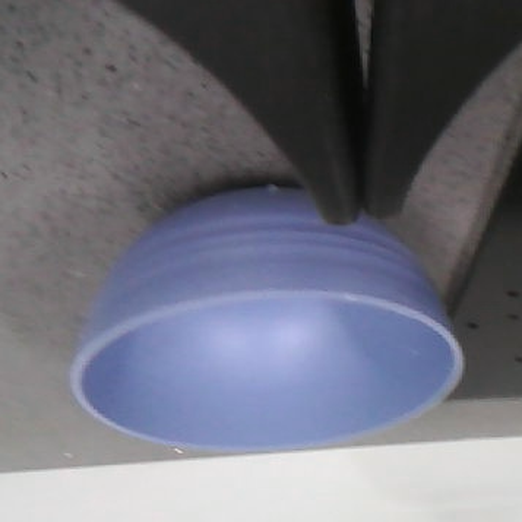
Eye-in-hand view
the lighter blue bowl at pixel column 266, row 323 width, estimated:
12 centimeters.
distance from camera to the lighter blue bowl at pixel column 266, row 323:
35 centimeters.
